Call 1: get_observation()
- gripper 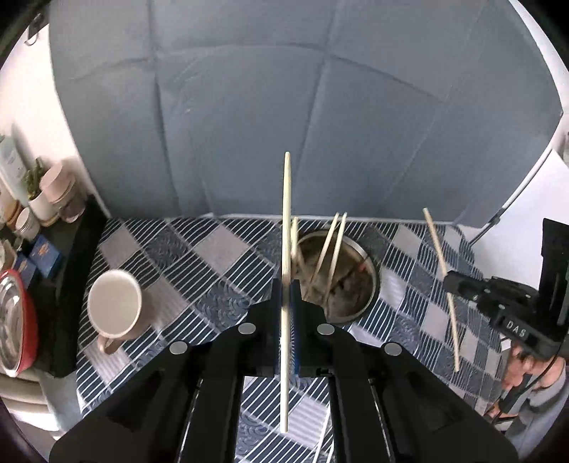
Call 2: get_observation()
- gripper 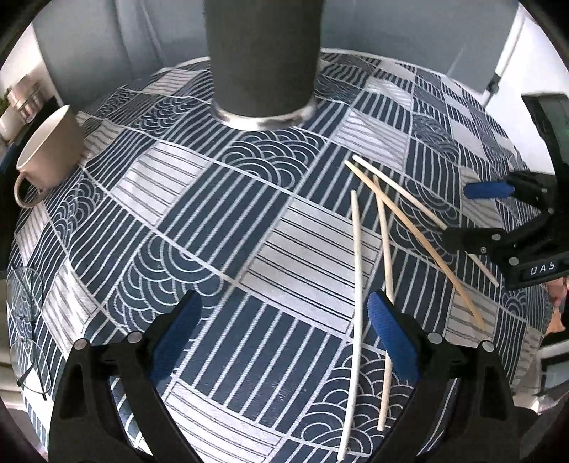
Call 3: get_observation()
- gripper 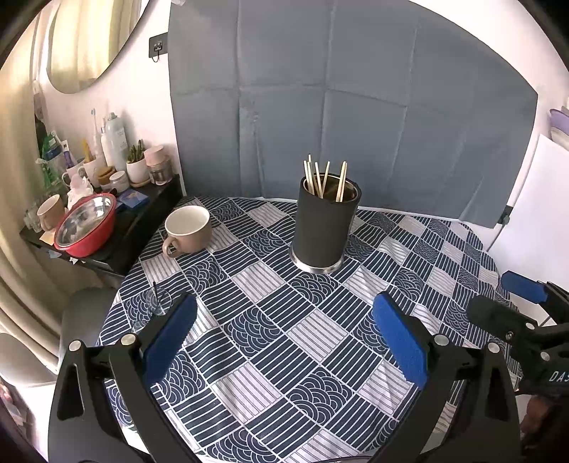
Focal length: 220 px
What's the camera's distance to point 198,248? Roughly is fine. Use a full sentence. Point 198,248 sits 43cm from the camera.
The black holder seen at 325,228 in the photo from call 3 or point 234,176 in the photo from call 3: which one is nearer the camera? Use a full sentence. Checking the black holder seen at 325,228 in the photo from call 3 against point 234,176 in the photo from call 3, the one with less depth is the black holder seen at 325,228 in the photo from call 3.
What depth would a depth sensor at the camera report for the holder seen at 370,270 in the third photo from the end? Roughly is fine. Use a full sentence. The holder seen at 370,270 in the third photo from the end appears at a camera distance of 22cm.
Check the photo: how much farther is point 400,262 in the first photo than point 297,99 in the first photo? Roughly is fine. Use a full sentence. The depth of point 400,262 in the first photo exceeds that of point 297,99 in the first photo by 20cm.
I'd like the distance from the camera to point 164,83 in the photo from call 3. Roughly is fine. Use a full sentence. The distance between the camera and point 164,83 in the photo from call 3 comes out to 40cm.
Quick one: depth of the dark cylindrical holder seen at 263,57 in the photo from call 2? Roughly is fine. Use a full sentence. The distance from the camera to the dark cylindrical holder seen at 263,57 in the photo from call 2 is 13cm.
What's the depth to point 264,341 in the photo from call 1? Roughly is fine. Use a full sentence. Point 264,341 in the photo from call 1 has a depth from the camera of 7cm.
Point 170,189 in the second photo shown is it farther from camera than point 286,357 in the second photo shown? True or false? true
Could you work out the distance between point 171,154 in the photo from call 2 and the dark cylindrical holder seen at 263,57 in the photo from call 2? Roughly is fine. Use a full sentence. A straight line from point 171,154 in the photo from call 2 to the dark cylindrical holder seen at 263,57 in the photo from call 2 would be 12cm long.
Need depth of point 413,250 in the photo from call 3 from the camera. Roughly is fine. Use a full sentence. In camera coordinates, point 413,250 in the photo from call 3 has a depth of 49cm.
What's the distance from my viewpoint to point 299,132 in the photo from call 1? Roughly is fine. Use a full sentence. The depth of point 299,132 in the photo from call 1 is 28cm.
